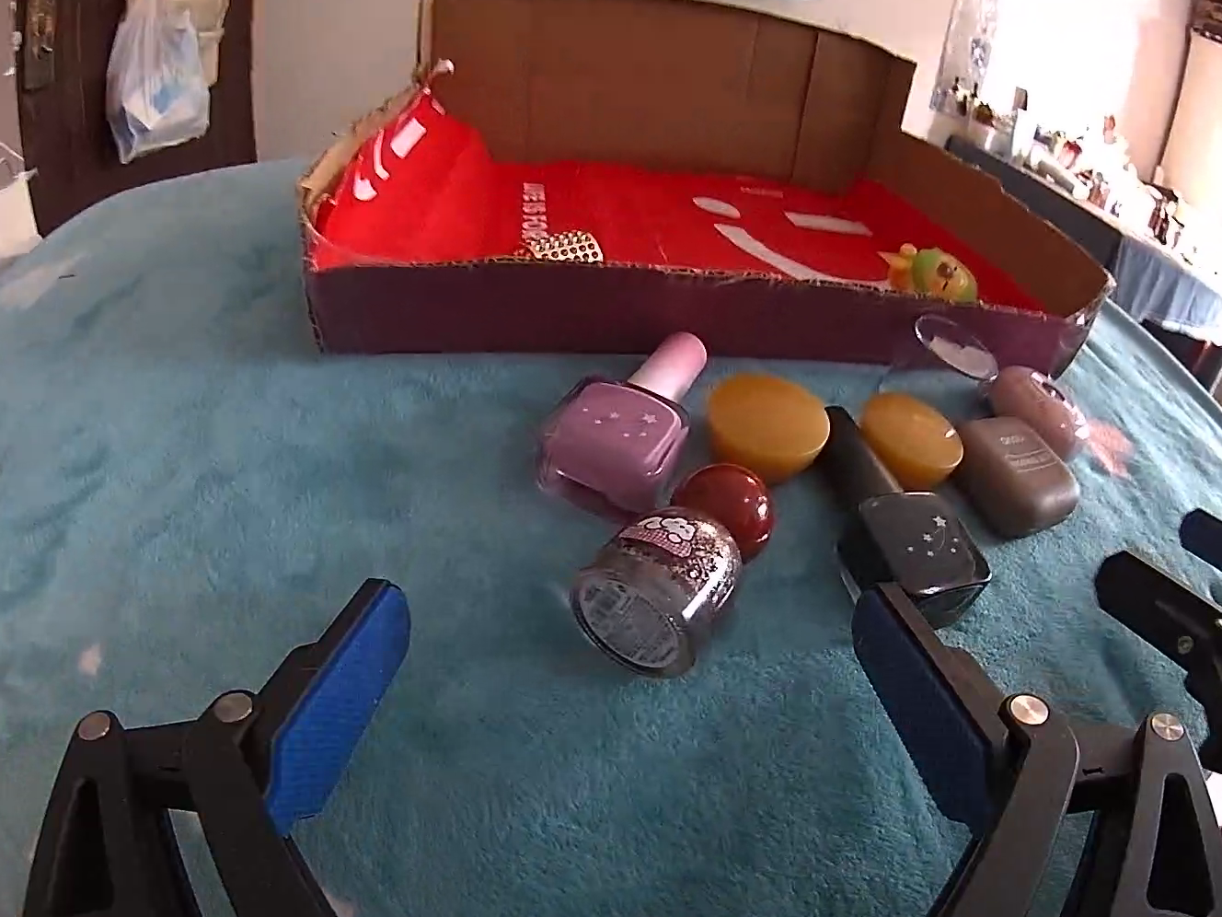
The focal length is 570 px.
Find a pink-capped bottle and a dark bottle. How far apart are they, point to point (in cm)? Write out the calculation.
Pink-capped bottle: pixel (615, 436), depth ≈ 14.4 cm
Dark bottle: pixel (906, 540), depth ≈ 12.6 cm
Gap in the image plane ≈ 7.7 cm
Depth gap = 14.4 − 12.6 = 1.8 cm
Distance = √(gap in the image plane² + depth gap²) = √(7.7² + 1.8²) = 7.9 cm
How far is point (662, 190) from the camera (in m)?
0.35
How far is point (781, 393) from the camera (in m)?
0.17
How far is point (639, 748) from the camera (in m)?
0.10
